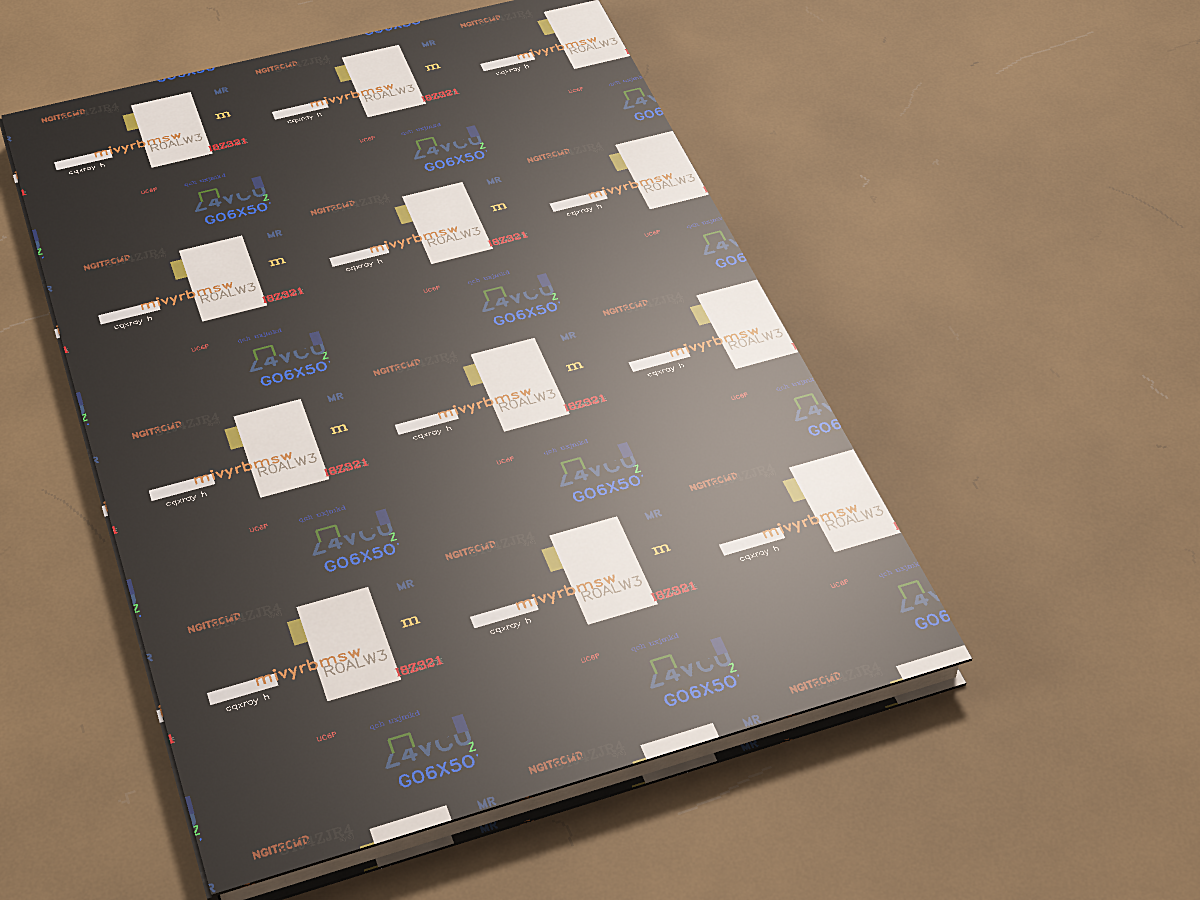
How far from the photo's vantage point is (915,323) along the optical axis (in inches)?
20.39

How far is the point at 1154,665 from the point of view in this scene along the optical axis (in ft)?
1.490

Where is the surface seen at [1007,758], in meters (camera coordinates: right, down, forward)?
(0.084, 0.064, 0.439)

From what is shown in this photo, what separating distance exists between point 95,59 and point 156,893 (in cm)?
25.7

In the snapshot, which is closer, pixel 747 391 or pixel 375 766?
pixel 375 766

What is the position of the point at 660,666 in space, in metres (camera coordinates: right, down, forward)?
(0.013, 0.045, 0.441)

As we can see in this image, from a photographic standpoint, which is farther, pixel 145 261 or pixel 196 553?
pixel 145 261

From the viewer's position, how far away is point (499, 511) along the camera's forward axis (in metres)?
0.468

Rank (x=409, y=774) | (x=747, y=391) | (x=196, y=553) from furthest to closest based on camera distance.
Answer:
(x=747, y=391)
(x=196, y=553)
(x=409, y=774)

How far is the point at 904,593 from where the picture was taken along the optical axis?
1.488 ft

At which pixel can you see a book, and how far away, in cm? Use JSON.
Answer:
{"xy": [449, 444], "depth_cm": 48.0}

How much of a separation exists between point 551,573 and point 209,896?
3.93 inches

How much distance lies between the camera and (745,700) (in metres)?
0.436

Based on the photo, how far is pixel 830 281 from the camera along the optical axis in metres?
0.527

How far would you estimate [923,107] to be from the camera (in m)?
0.568

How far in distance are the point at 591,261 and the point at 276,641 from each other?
129mm

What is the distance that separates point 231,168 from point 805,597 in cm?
19.1

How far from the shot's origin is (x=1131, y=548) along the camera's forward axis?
474 millimetres
